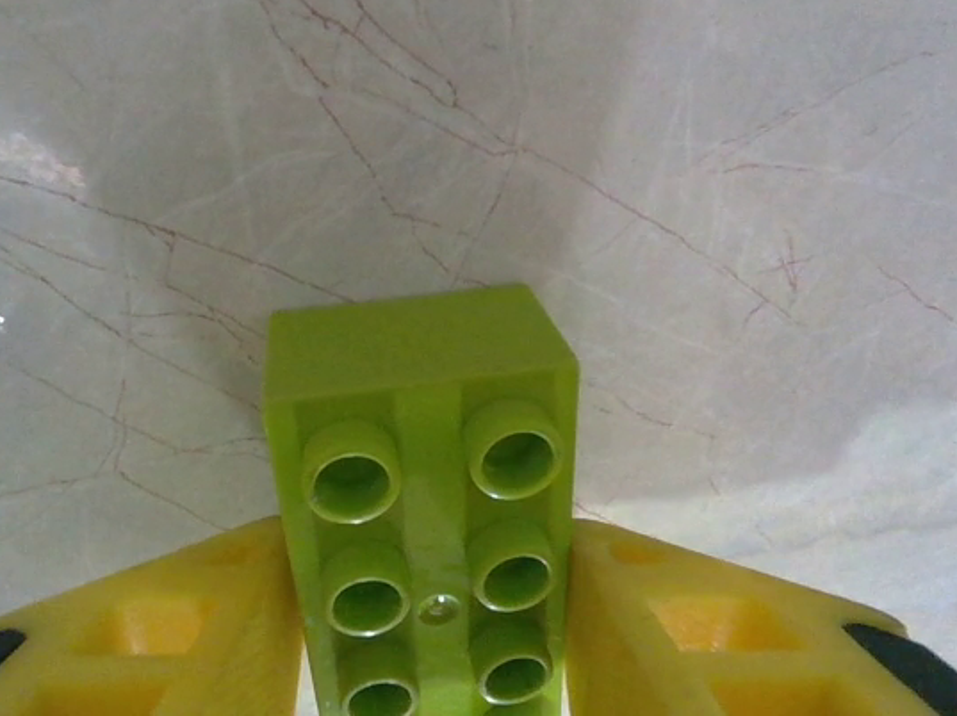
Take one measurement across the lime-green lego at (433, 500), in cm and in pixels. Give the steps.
Actual size ≈ 3.2 cm
Opposite edges: (280, 500), (571, 500)
Apparent size = 571 - 280 = 291 px
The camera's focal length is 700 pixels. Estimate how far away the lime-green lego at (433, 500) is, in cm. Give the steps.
Distance from the camera = focal length · actual size / apparent size = 700 · 3.2 / 291 = 7.7 cm
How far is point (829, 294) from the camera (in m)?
0.093
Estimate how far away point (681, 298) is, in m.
0.090
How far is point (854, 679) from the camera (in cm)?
5.5
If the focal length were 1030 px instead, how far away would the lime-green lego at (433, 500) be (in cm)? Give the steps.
Distance from the camera = focal length · actual size / apparent size = 1030 · 3.2 / 291 = 11.3 cm
